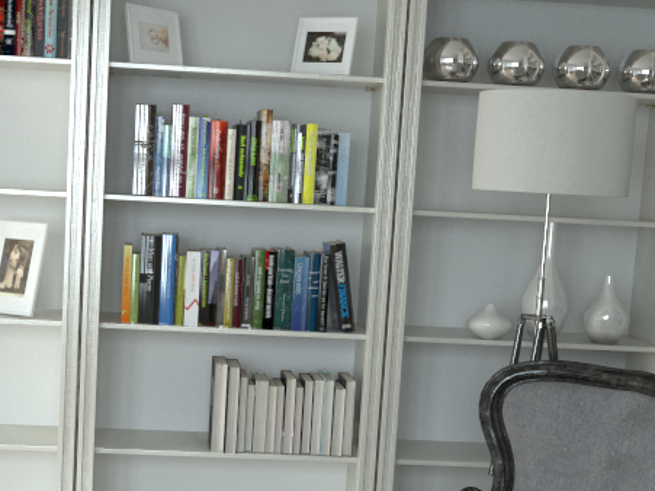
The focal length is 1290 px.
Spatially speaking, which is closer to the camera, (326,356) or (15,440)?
(15,440)

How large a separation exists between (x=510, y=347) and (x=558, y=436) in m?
1.19

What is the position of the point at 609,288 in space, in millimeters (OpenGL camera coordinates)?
(925, -145, -4318)

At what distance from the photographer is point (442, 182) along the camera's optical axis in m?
4.52

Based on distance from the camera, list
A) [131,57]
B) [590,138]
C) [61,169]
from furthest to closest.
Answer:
1. [61,169]
2. [131,57]
3. [590,138]

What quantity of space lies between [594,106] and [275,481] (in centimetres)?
181

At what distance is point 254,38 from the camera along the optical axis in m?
4.40

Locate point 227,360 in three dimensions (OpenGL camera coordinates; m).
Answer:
(-0.33, -0.39, -4.28)

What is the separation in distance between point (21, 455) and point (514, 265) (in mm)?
1847

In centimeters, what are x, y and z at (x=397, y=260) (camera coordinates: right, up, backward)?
(22, -5, -412)

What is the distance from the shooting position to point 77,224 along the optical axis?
398 cm

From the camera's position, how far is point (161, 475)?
4.45 m

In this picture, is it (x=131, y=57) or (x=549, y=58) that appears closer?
(x=131, y=57)

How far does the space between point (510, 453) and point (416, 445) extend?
1.00m

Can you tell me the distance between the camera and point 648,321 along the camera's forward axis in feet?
14.6

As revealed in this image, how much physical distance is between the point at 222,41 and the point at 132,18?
1.27ft

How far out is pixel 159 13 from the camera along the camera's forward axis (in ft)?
13.7

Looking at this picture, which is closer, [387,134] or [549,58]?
[387,134]

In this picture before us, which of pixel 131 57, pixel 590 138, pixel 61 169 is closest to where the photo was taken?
pixel 590 138

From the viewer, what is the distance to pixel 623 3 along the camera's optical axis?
448 centimetres

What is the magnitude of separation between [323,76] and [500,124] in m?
0.77

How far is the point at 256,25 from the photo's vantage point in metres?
4.40

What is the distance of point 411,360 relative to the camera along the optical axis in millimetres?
4538
